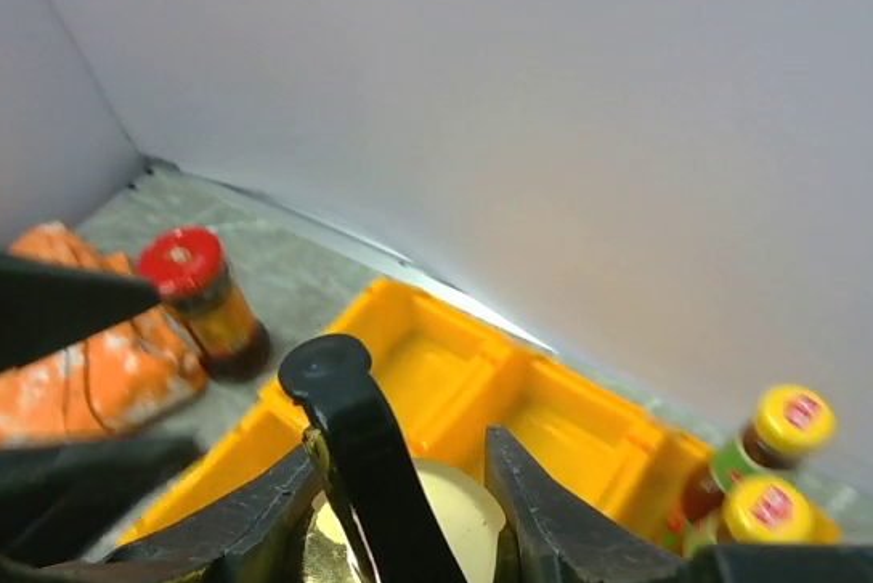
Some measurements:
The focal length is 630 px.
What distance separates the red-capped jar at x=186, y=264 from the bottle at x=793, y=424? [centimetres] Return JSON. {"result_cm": 40.7}
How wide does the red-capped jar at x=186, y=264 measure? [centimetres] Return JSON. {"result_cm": 5.1}
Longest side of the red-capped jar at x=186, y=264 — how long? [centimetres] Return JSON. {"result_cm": 14.2}
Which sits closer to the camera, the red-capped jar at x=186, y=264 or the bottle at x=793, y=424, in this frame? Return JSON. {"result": "bottle"}
